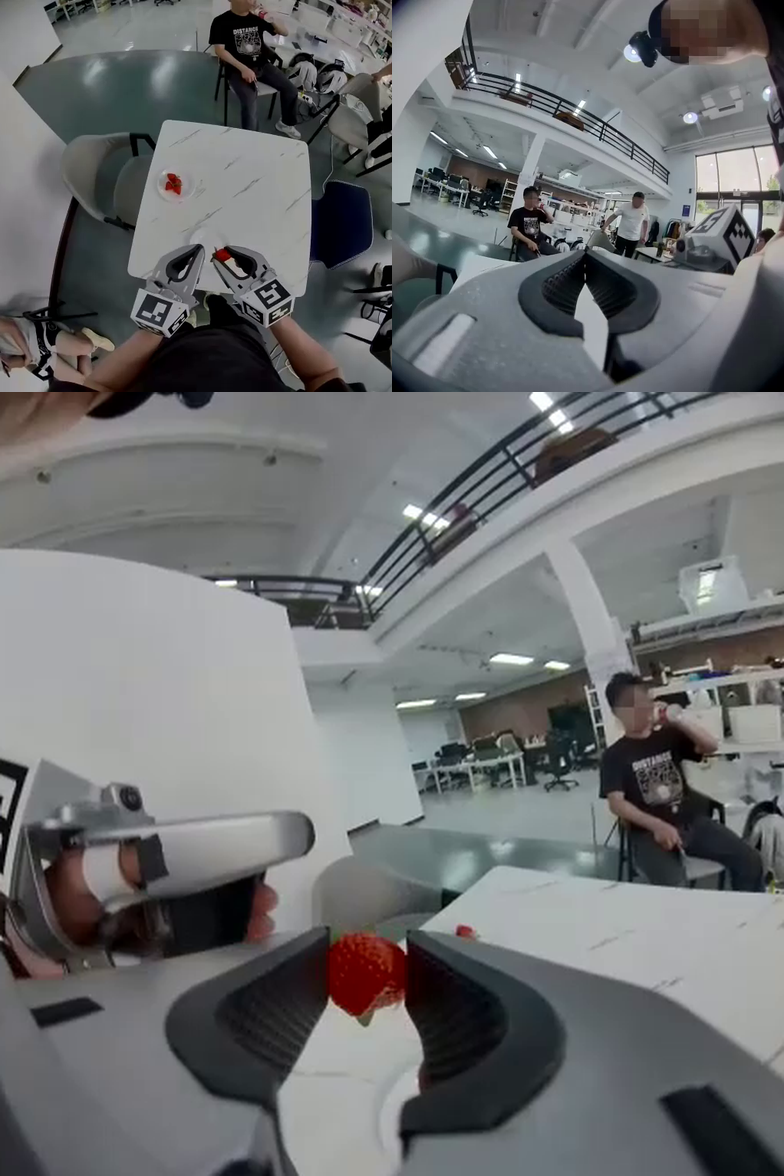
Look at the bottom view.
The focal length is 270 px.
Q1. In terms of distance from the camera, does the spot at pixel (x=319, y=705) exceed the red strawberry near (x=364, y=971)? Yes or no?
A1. yes

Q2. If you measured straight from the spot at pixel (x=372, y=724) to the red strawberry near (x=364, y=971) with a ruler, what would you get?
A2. about 454.8 centimeters

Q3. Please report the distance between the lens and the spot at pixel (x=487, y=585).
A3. about 198.1 centimeters

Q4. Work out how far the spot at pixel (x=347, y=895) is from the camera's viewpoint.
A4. about 82.9 centimeters

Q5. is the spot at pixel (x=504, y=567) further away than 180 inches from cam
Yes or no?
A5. no

